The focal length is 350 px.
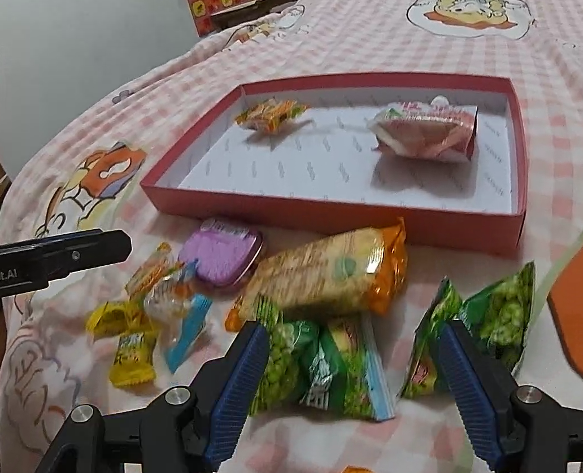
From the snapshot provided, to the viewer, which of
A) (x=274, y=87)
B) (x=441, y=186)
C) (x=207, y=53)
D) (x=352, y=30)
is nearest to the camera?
(x=441, y=186)

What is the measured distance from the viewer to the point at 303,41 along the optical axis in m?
0.549

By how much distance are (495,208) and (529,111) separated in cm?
13.9

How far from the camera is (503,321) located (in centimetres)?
12.3

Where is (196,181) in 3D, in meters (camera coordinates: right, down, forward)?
(-0.087, -0.049, 0.304)

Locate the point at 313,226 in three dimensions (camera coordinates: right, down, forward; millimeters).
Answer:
(13, -6, 209)

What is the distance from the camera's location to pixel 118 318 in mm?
216

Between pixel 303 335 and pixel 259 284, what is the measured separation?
5.5cm

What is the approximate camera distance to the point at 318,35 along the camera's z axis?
541 mm

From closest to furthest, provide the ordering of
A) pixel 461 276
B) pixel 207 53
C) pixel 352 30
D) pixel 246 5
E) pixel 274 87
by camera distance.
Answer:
1. pixel 461 276
2. pixel 274 87
3. pixel 352 30
4. pixel 207 53
5. pixel 246 5

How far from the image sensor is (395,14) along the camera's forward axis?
585 mm

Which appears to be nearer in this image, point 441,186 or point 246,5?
point 441,186

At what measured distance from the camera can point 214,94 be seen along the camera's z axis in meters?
0.417

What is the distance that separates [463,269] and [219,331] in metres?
0.142

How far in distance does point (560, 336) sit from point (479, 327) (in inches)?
1.98

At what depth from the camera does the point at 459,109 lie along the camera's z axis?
0.202 meters

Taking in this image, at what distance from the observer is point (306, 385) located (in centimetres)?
14.1

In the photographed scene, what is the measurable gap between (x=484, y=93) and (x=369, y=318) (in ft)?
0.734

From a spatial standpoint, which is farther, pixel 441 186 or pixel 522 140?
pixel 441 186

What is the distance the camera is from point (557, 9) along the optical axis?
462 millimetres

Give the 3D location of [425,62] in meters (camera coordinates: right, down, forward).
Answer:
(0.165, -0.229, 0.388)

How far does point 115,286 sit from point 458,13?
74.4cm
